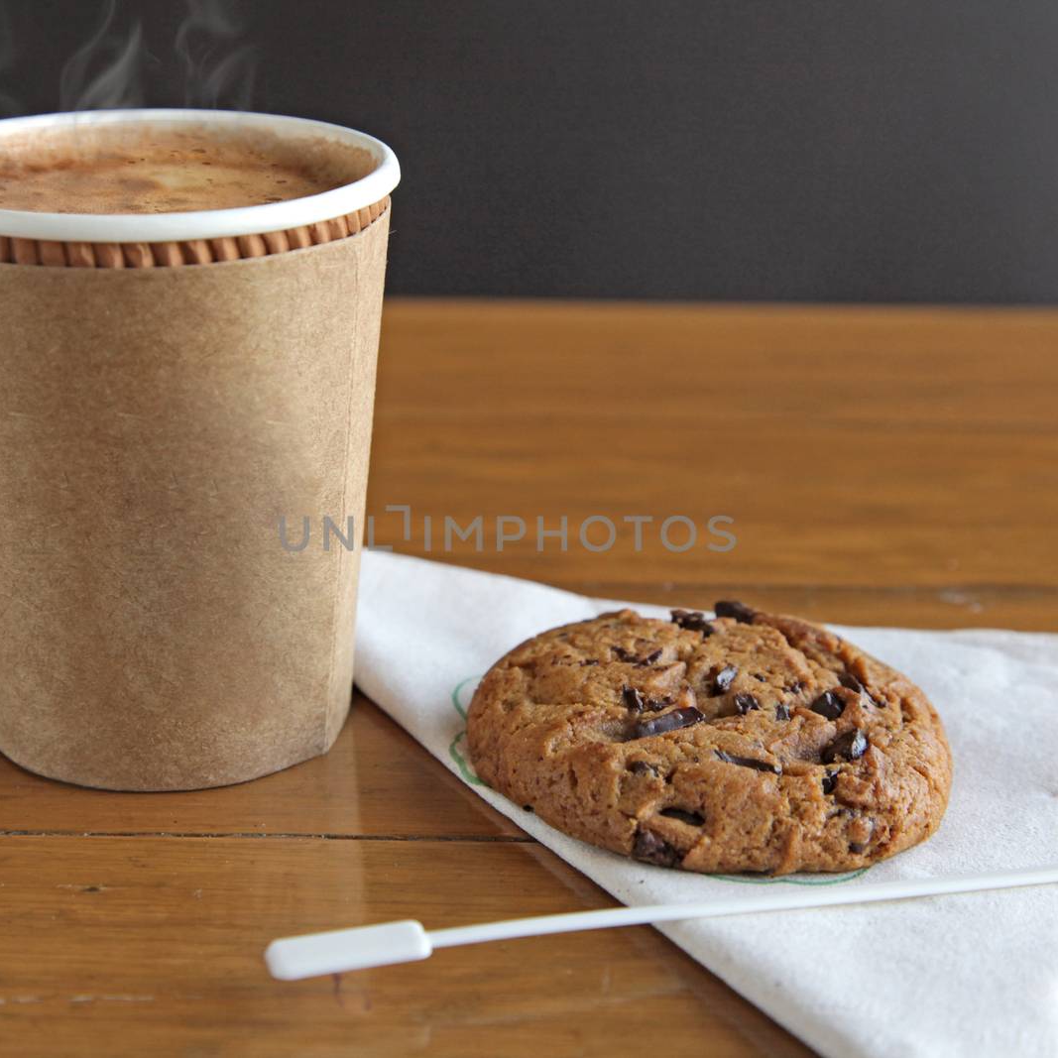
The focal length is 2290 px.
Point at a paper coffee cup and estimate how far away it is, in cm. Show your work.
Position in the image: (151, 459)
Edge pixels: (131, 111), (175, 787)
Size in the image = √((175 - 131)² + (787 - 111)²) = 677 px
Actual size ≈ 9.9 cm
Depth = focal length · actual size / size in the image = 2290 · 9.9 / 677 = 33.5 cm
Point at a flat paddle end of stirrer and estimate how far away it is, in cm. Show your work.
Position in the image: (347, 951)
Edge pixels: (266, 960), (429, 939)
Size in the image = √((429 - 266)² + (960 - 939)²) = 164 px
Actual size ≈ 2.1 cm
Depth = focal length · actual size / size in the image = 2290 · 2.1 / 164 = 29.3 cm
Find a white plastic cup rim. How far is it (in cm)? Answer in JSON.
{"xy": [147, 219], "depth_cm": 31.2}
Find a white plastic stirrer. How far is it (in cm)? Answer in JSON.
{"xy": [416, 941], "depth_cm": 30.0}
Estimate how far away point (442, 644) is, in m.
0.392
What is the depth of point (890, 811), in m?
0.326
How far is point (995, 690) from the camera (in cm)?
37.9
